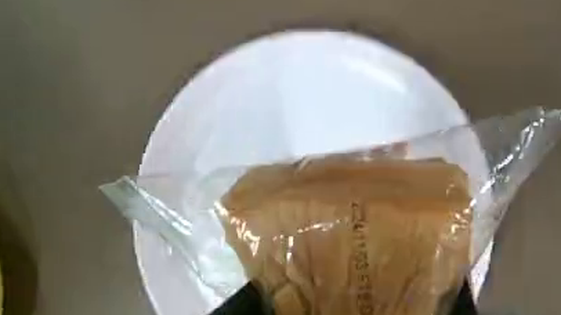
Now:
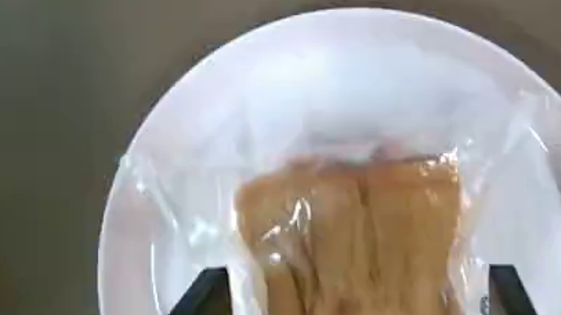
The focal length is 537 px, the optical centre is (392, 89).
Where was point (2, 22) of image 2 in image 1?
[68, 40]
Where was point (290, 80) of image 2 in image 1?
[271, 80]
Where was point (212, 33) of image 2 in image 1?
[217, 49]
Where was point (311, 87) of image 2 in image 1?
[285, 85]
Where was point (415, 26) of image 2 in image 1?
[354, 44]
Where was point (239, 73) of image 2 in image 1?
[236, 75]
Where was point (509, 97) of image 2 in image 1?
[415, 90]
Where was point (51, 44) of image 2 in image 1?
[103, 56]
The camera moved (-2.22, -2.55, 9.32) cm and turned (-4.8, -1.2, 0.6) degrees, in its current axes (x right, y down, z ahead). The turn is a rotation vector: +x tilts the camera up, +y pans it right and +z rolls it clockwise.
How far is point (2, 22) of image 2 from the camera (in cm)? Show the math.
In image 1: (68, 40)
Lens distortion: small
Corrected for the turn = (68, 40) rotated by (4.8, 1.2, -0.6) degrees = (79, -2)
Disparity in x = 79 - 2 = 77 px
Pixels from centre = 79 - 392 = -313 px
Depth = (focal length × move right - pixels from centre × move ahead) / disparity = (537 × (-2.22) - (-313) × 9.32) / 77 = (-1192.14 - (-2917.16)) / 77 = 1725.02 / 77 = 22.4 cm
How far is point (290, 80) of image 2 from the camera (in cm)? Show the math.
In image 1: (271, 80)
Lens distortion: small
Corrected for the turn = (271, 80) rotated by (4.8, 1.2, -0.6) degrees = (282, 36)
Disparity in y = 36 - 80 = -44 px
Pixels from centre = 36 - 89 = -53 px
Depth = (focal length × move down - pixels from centre × move ahead) / disparity = (537 × (-2.55) - (-53) × 9.32) / (-44) = (-1369.35 - (-493.96)) / (-44) = -875.39 / (-44) = 19.9 cm
